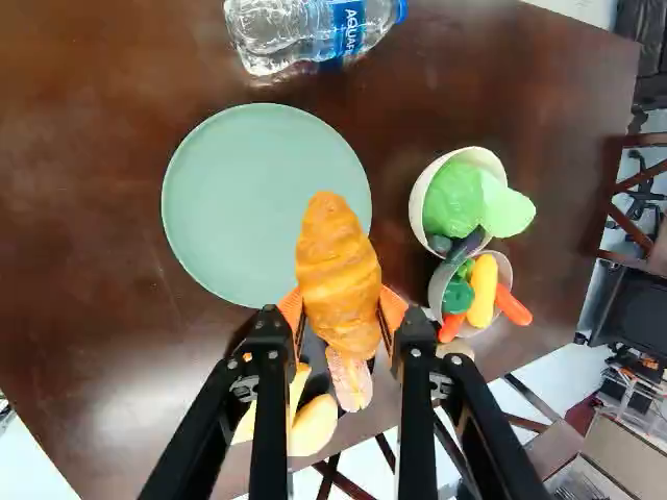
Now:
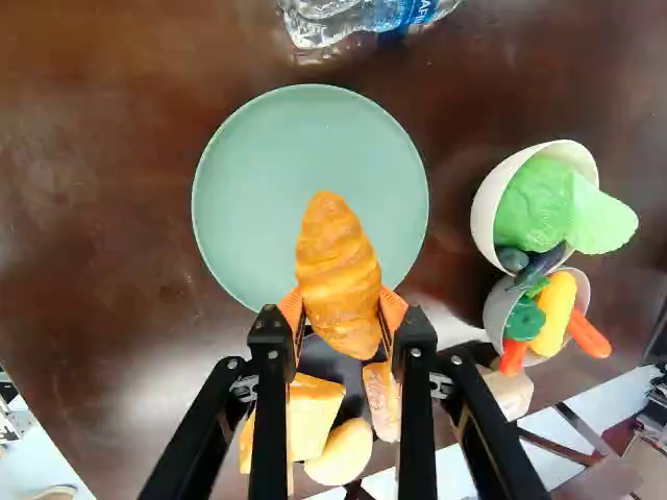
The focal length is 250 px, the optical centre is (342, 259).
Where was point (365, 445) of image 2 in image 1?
[331, 418]
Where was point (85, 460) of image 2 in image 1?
[64, 452]
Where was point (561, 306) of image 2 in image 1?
[487, 284]
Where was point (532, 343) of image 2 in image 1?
[466, 316]
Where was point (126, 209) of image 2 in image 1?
[102, 211]
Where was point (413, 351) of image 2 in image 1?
on the gripper
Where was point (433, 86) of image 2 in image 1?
[368, 104]
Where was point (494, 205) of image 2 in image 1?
[422, 201]
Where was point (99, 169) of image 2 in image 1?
[76, 176]
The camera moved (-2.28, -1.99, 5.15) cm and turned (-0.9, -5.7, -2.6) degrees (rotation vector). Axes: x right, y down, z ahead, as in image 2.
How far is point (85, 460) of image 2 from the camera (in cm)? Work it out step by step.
Same point in image 1: (64, 452)
Lens distortion: too large to triangulate
Estimated depth ≈ 29.8 cm
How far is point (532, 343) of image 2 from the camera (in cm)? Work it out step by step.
Same point in image 1: (466, 316)
Lens distortion: small
Corrected for the turn = (466, 316) rotated by (0.9, 5.7, 2.6) degrees = (495, 321)
Disparity in x = 495 − 532 = -37 px
Pixels from centre = 495 − 342 = 153 px
Depth = (focal length × move right − pixels from centre × move ahead) / disparity = (250 × (-2.28) − 153 × 5.15) / (-37) = (-570 − 787.95) / (-37) = -1357.95 / (-37) = 36.7 cm
